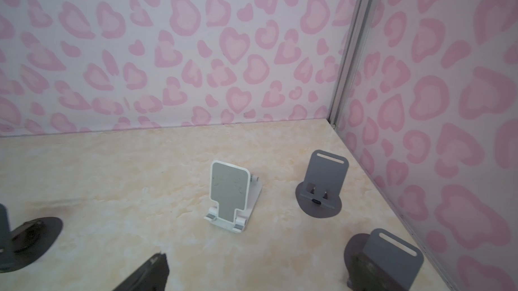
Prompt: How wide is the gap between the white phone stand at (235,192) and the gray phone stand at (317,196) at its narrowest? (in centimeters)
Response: 7 cm

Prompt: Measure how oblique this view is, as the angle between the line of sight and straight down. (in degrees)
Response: 53 degrees

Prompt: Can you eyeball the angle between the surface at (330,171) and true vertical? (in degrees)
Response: 27 degrees

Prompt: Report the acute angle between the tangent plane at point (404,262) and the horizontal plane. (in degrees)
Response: 53 degrees

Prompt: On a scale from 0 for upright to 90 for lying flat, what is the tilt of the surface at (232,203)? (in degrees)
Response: 21 degrees

